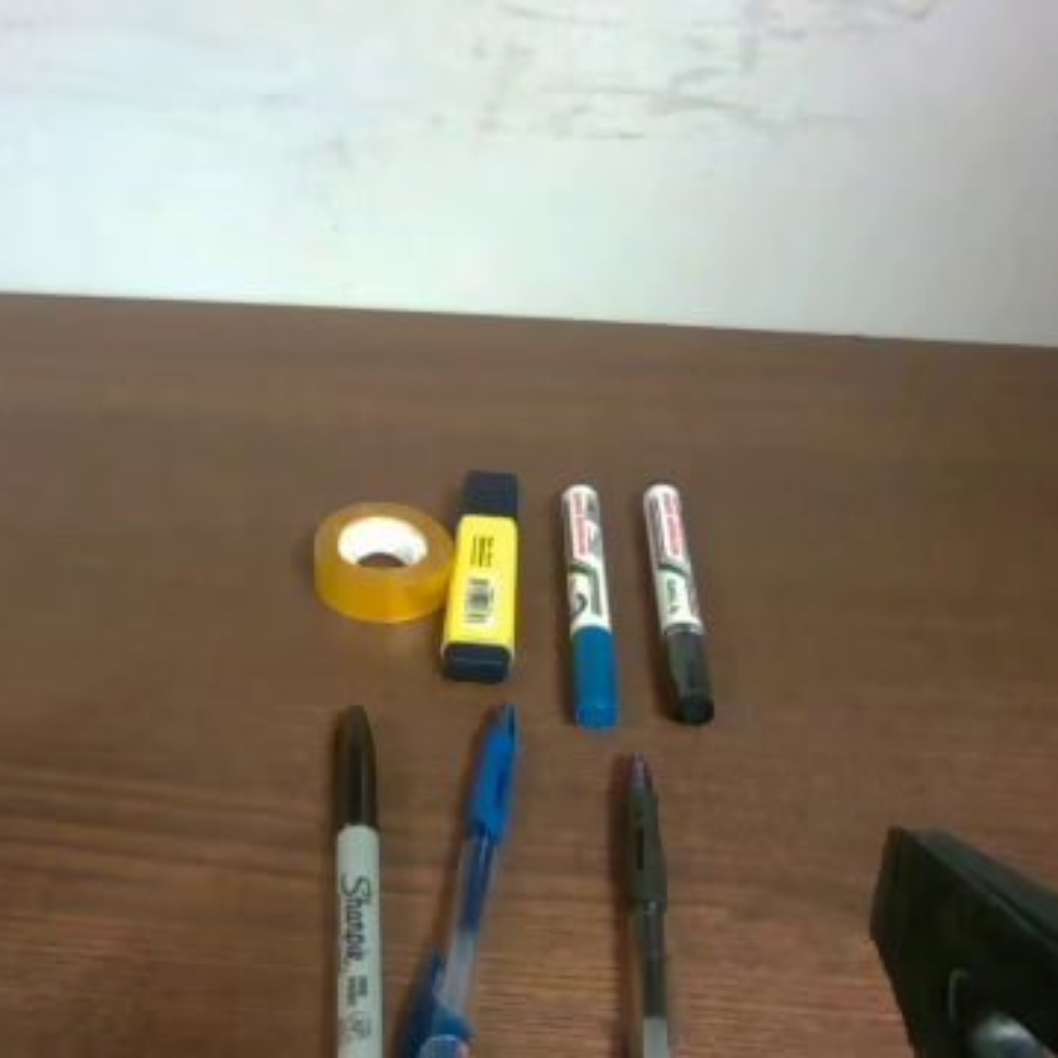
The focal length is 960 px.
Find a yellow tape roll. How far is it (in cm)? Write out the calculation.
Pixel: (368, 530)
Edge pixels: (315, 562), (451, 562)
Size in pixels = 451 - 315 = 136 px
True size ≈ 5.3 cm
Distance = focal length · true size / size in pixels = 960 · 5.3 / 136 = 37.4 cm
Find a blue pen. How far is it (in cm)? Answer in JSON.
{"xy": [586, 571], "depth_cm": 37.8}
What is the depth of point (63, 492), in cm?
43.9
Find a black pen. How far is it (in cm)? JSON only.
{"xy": [650, 1018], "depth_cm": 24.3}
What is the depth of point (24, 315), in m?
0.59
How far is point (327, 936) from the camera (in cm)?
26.4
